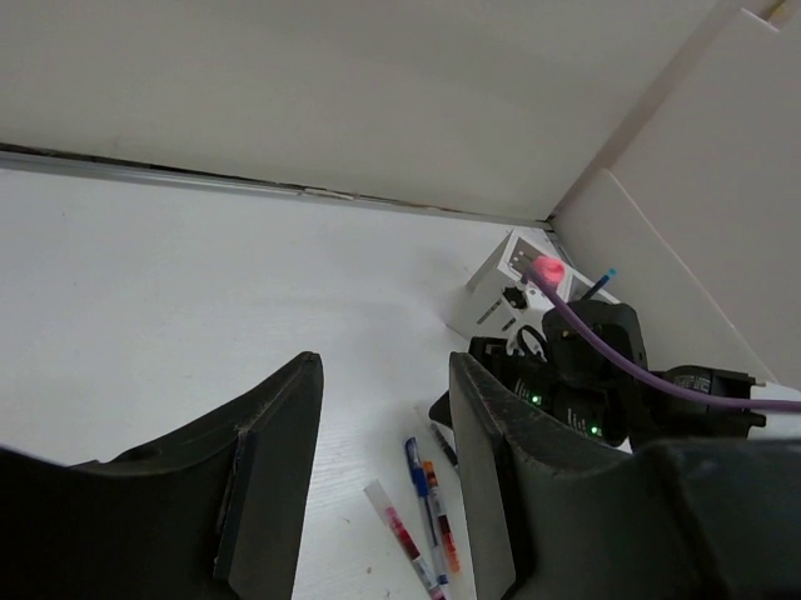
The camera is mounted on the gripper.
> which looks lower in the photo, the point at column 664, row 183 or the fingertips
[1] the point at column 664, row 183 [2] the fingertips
2
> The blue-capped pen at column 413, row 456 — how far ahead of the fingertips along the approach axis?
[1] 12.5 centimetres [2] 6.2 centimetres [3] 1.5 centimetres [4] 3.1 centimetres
1
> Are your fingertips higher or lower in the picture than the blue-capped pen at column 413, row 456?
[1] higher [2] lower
1
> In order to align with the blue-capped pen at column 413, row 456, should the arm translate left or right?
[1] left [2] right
2
